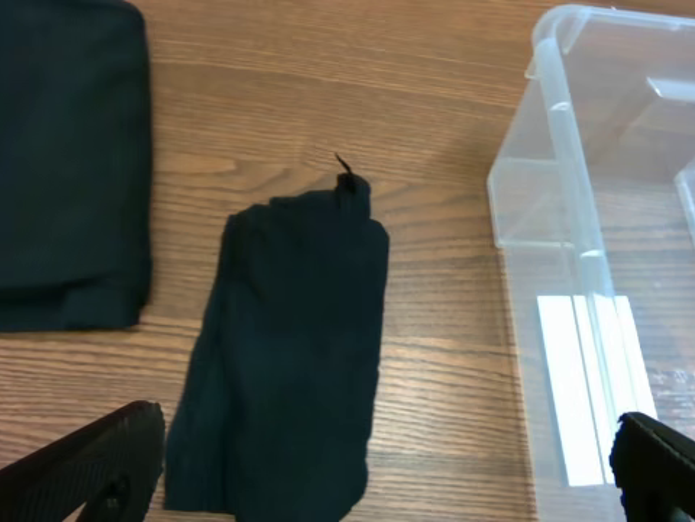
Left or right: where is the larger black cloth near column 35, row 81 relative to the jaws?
Looks like left.
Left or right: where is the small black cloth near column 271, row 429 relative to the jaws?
Looks like left.
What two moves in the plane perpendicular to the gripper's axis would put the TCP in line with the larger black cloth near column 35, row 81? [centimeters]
Shift 22.2 cm left and 4.5 cm up.
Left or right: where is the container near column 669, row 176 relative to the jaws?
Looks like right.
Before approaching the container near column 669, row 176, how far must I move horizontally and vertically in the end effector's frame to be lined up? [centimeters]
You'd move 23.2 cm right and 3.3 cm down.
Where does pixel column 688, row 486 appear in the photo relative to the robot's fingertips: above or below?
In the photo, pixel column 688, row 486 is below the robot's fingertips.
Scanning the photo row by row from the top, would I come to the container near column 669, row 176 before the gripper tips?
Yes.
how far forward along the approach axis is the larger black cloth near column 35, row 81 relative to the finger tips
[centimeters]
24.2 cm more.
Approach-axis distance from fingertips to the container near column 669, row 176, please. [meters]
Looks like 0.306 m.
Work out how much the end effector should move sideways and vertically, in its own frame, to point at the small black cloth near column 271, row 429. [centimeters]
Move 6.0 cm left and 11.5 cm down.
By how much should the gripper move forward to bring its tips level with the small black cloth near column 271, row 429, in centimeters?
Around 11.1 cm forward.
